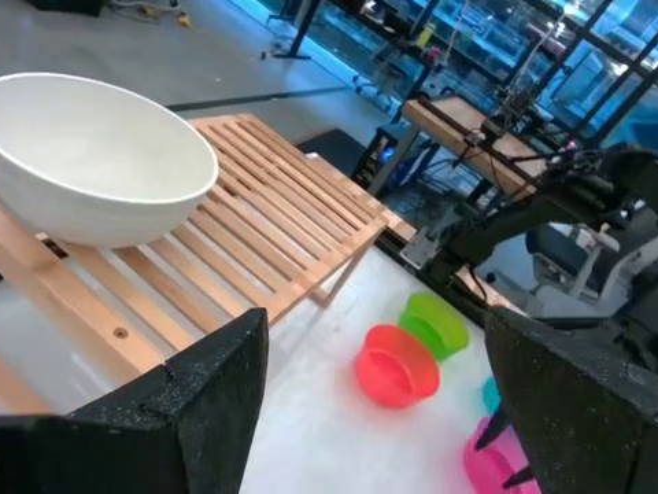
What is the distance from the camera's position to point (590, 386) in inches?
2.69

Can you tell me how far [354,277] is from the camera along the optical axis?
78.1cm

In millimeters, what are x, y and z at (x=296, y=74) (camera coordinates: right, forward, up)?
(-321, 4471, 1725)

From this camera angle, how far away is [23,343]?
1.391ft

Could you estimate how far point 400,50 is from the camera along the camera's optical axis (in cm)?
448.9

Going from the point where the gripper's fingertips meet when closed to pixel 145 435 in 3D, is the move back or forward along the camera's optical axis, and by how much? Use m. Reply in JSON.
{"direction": "back", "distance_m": 0.057}

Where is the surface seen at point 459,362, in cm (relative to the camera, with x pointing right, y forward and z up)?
(22.2, 74.3, -19.6)

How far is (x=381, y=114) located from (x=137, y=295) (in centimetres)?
486.6

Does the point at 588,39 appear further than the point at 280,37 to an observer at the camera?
No

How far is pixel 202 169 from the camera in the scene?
1.138 feet

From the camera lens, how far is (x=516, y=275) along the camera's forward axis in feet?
10.205

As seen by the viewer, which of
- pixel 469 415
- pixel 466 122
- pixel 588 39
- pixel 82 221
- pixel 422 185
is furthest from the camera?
pixel 588 39

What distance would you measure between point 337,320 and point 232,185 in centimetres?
29.6

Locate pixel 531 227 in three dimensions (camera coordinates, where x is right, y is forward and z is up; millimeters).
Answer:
(305, 662, 30)

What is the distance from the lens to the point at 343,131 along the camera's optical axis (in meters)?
3.877

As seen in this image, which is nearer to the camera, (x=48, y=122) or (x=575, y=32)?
(x=48, y=122)

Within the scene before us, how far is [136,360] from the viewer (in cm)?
27.3

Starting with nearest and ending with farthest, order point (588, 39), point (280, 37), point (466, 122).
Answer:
point (466, 122) → point (588, 39) → point (280, 37)

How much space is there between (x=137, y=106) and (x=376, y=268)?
1.840 feet

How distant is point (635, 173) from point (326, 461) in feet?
1.477

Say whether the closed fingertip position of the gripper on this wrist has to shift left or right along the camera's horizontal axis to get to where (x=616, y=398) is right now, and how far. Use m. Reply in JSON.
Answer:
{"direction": "right", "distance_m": 0.029}

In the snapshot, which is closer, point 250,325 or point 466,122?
point 250,325

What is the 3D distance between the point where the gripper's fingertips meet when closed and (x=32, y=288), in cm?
27.4

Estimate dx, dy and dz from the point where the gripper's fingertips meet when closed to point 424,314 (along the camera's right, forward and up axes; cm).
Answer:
(14.9, 63.8, -9.5)

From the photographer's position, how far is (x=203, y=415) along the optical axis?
0.067 metres

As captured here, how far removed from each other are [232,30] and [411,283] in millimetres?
4439

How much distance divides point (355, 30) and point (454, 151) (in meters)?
3.360
